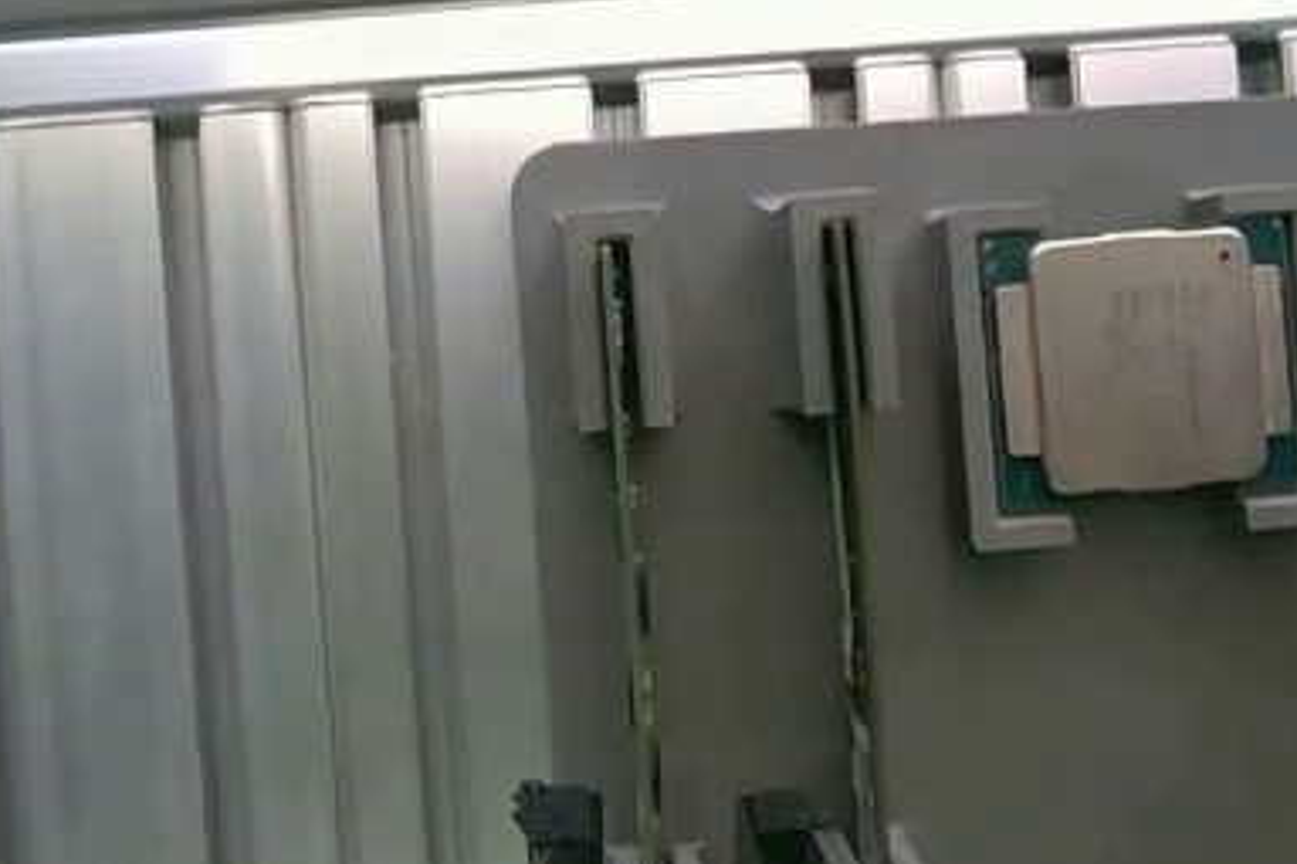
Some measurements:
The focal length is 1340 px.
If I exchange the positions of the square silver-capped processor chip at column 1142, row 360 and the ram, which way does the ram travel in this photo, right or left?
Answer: Right
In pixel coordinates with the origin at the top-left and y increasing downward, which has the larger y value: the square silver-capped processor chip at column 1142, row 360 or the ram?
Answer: The ram
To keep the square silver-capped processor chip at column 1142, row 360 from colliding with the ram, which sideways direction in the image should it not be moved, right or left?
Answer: Left
